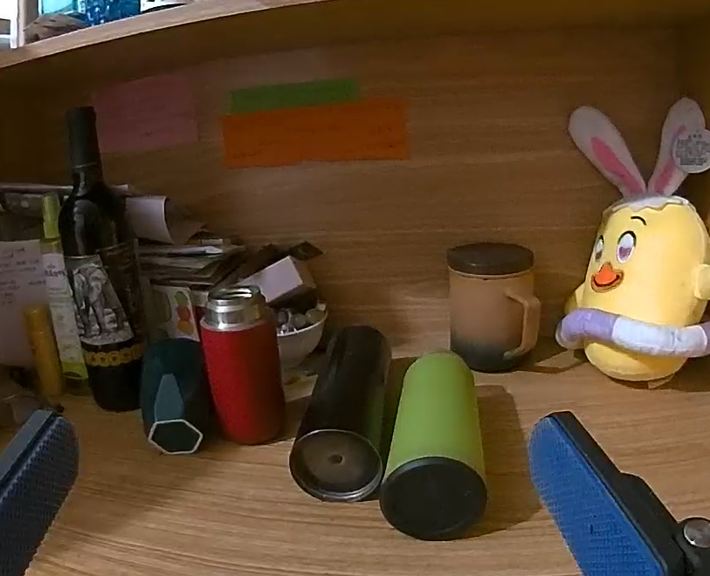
How far off is the dark teal cup located at (176, 395) from whoever took this picture? Report lengths in cm. A rough figure will do. Answer: 42 centimetres.
I'd like the distance from the camera to the red flask located at (242, 365). Report lengths in cm. A rough figure will do. Answer: 41 centimetres.
which is deeper the surface at (37, 269) or the green tumbler located at (434, 443) Answer: The surface at (37, 269).
How far from the red flask located at (242, 365) is the green tumbler located at (434, 443)? Report lengths in cm. A rough figure will do. Answer: 17 centimetres.
dist the dark teal cup located at (176, 395) to the black tumbler located at (342, 413)? Report lengths in cm. A rough figure will do. Answer: 14 centimetres.
How far back from the lens is the surface at (577, 574)? Report lengths in cm. A rough figure will do. Answer: 27 centimetres.
Give me the depth of the brown mug located at (491, 306). Report lengths in cm. A rough figure will do. Answer: 51 centimetres.
How far away from the viewer does the black tumbler located at (342, 413) sit? Report lengths in cm. A rough figure will do. Answer: 37 centimetres.
